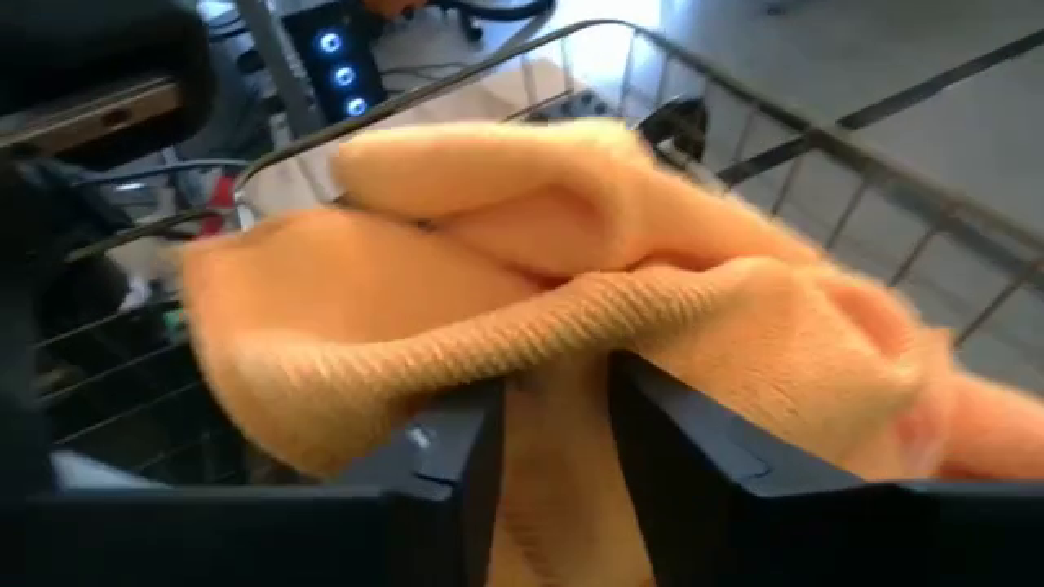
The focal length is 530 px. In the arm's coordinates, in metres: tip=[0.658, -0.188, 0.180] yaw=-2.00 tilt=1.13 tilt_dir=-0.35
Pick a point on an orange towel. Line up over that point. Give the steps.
Orange towel: pixel (530, 255)
Where the gripper would land: (571, 384)
Gap right in the image ≈ -0.007 m
Gap up in the image ≈ 0.024 m
Image right, in the arm's axes = (cos(yaw), sin(yaw)) = (cos(-2.00), sin(-2.00)) = (-0.416, -0.909)
Image up, in the arm's axes = (-sin(yaw), cos(yaw)) = (0.909, -0.416)
Move = gap right × image right + gap up × image up = -0.007 × (-0.416, -0.909) + 0.024 × (0.909, -0.416) = (0.025, -0.004) m
New position = tip + move = (0.658, -0.188) + (0.025, -0.004) = (0.683, -0.192) m
Distance to move = √(0.025² + (-0.004)²) = 0.025 m
Lined up before the move (within 0.02 m)? 0.025 ≥ 0.02, so no
